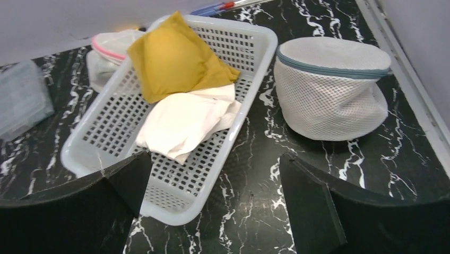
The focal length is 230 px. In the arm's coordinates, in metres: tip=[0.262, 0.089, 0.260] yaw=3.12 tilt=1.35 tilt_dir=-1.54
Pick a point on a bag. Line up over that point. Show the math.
Bag: at (330, 69)
Going straight down, the gripper lands at: (255, 209)
Error right in the picture ≈ 0.121 m
Error up in the picture ≈ 0.148 m
Picture right, in the arm's axes = (cos(yaw), sin(yaw)) = (cos(3.12), sin(3.12)) = (-1.000, 0.022)
Picture up, in the arm's axes = (-sin(yaw), cos(yaw)) = (-0.022, -1.000)
Move = error right × picture right + error up × picture up = 0.121 × (-1.000, 0.022) + 0.148 × (-0.022, -1.000) = (-0.124, -0.145) m
Goal = tip + move = (0.262, 0.089) + (-0.124, -0.145) = (0.138, -0.056) m
Distance to move = √((-0.124)² + (-0.145)²) = 0.191 m
Lined up before moving (within 0.02 m)? 0.191 ≥ 0.02, so no
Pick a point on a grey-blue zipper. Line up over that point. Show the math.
Grey-blue zipper: at (356, 74)
Going straight down, the gripper lands at: (255, 209)
Error right in the picture ≈ 0.150 m
Error up in the picture ≈ 0.136 m
Picture right, in the arm's axes = (cos(yaw), sin(yaw)) = (cos(3.12), sin(3.12)) = (-1.000, 0.022)
Picture up, in the arm's axes = (-sin(yaw), cos(yaw)) = (-0.022, -1.000)
Move = error right × picture right + error up × picture up = 0.150 × (-1.000, 0.022) + 0.136 × (-0.022, -1.000) = (-0.153, -0.133) m
Goal = tip + move = (0.262, 0.089) + (-0.153, -0.133) = (0.109, -0.044) m
Distance to move = √((-0.153)² + (-0.133)²) = 0.203 m
Lined up before moving (within 0.02 m)? 0.203 ≥ 0.02, so no
